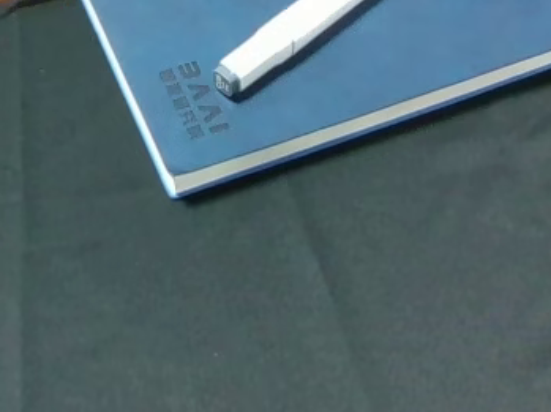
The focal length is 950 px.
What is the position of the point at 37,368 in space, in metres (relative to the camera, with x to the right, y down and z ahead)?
(-0.089, 0.061, 0.353)

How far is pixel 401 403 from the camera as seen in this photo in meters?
0.36

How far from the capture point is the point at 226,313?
1.216ft

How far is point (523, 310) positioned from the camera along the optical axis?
0.38 m

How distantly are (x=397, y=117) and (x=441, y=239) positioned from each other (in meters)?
0.06

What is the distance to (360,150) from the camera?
0.42 m

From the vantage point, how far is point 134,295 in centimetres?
37.2

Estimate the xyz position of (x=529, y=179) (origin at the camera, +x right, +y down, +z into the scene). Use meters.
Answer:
(0.106, -0.011, 0.416)

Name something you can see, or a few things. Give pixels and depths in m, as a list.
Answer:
- pen (337, 0): 0.426 m

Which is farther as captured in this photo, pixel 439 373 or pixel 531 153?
pixel 531 153

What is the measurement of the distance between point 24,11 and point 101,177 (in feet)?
0.35

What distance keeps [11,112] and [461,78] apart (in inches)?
7.76

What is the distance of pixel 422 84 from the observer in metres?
0.42

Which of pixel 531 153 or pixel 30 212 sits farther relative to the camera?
pixel 531 153

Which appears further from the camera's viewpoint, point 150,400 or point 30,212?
point 30,212

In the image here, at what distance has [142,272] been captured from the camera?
1.241 ft

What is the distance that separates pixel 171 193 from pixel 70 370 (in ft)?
0.27

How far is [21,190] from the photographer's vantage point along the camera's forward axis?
1.298 ft
